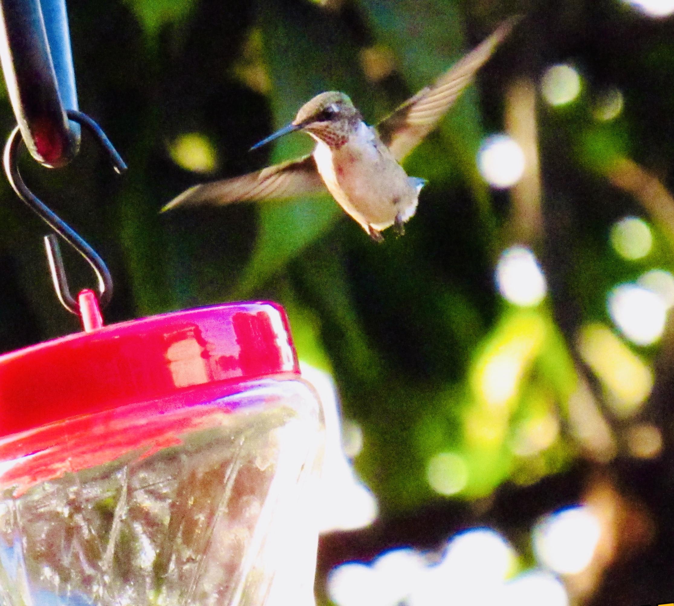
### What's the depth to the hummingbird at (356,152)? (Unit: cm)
41.9 centimeters

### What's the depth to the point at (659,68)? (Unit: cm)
43.3 centimeters

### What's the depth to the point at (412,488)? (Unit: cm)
43.5 centimeters

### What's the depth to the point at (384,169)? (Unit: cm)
41.6 centimeters

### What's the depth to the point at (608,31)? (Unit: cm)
42.5 centimeters

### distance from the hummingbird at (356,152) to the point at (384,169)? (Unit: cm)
0.9 centimeters

